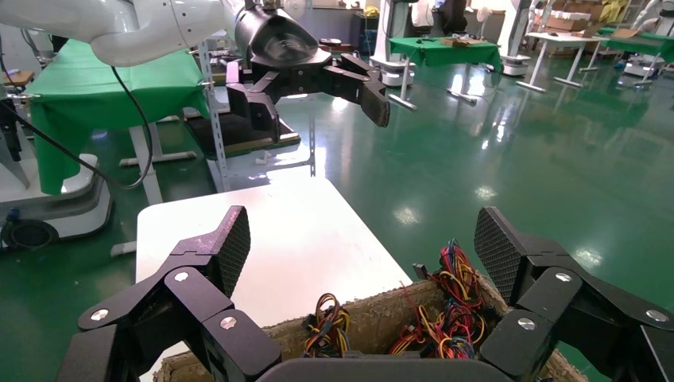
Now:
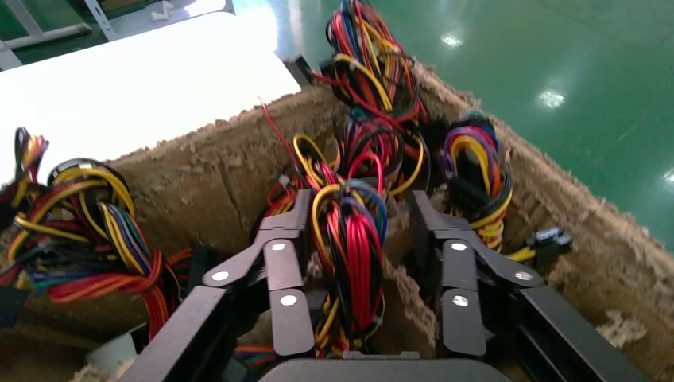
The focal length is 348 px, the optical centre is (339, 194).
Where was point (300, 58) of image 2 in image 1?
[423, 266]
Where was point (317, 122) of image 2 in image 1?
[426, 298]
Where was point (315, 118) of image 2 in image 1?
[426, 296]
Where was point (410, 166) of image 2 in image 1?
[477, 331]
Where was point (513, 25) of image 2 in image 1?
[542, 198]
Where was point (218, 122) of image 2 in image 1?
[383, 293]
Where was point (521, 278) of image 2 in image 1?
on the gripper
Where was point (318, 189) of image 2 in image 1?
[433, 336]
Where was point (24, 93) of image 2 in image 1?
[189, 220]
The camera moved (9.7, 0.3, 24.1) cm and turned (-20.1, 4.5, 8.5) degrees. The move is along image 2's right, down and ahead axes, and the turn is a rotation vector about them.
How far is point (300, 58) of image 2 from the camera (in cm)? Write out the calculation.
In image 1: (423, 266)
Lens distortion: small
Corrected for the turn = (423, 266) rotated by (20.1, -4.5, -8.5) degrees = (395, 132)
Disparity in x = 395 - 300 = 95 px
Pixels from centre = 395 - 339 = 56 px
Depth = (focal length × move right - pixels from centre × move ahead) / disparity = (348 × 9.7 - 56 × 24.1) / 95 = (3375.6 - 1349.6) / 95 = 2026 / 95 = 21.3 cm
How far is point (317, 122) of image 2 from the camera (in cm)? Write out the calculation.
In image 1: (426, 298)
Lens distortion: small
Corrected for the turn = (426, 298) rotated by (20.1, -4.5, -8.5) degrees = (400, 161)
Disparity in x = 400 - 317 = 83 px
Pixels from centre = 400 - 339 = 61 px
Depth = (focal length × move right - pixels from centre × move ahead) / disparity = (348 × 9.7 - 61 × 24.1) / 83 = (3375.6 - 1470.1) / 83 = 1905.5 / 83 = 23.0 cm
